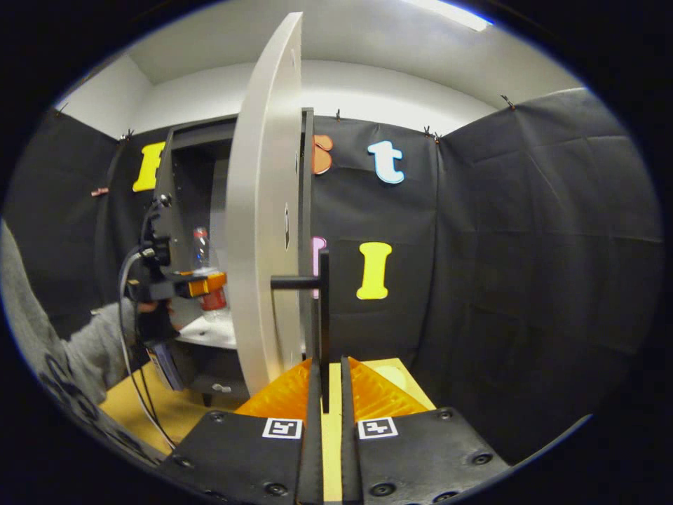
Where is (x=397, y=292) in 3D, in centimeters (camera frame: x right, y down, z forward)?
(29.6, 22.1, 105.0)

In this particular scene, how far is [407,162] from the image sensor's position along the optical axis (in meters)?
1.040

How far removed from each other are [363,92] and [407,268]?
1.200 metres

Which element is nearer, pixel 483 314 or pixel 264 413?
pixel 264 413

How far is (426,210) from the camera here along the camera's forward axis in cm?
106.6

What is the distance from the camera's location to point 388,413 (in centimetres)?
6.4

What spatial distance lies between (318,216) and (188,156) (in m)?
0.608

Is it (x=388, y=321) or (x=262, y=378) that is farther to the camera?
(x=388, y=321)

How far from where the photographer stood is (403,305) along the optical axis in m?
1.059

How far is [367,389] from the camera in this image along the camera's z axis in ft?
0.287

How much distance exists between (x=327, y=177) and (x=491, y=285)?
2.933 ft

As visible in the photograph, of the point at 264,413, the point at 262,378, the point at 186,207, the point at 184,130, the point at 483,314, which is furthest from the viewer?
the point at 483,314

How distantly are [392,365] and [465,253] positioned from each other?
65.3cm

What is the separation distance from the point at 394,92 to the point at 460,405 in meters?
2.062

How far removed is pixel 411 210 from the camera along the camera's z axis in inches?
41.40

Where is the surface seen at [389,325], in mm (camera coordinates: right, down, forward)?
(267, 410, 1049)

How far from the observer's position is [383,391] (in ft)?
0.276

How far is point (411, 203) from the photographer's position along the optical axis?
1.049 meters

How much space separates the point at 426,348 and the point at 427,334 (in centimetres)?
9.3

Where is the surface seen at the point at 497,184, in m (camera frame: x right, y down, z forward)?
(0.687, -0.335, 0.739)

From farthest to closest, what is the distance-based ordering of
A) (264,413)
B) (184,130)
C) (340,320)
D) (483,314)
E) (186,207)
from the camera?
(340,320), (483,314), (186,207), (184,130), (264,413)

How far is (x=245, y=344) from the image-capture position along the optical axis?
0.337 ft

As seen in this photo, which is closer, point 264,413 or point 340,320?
point 264,413
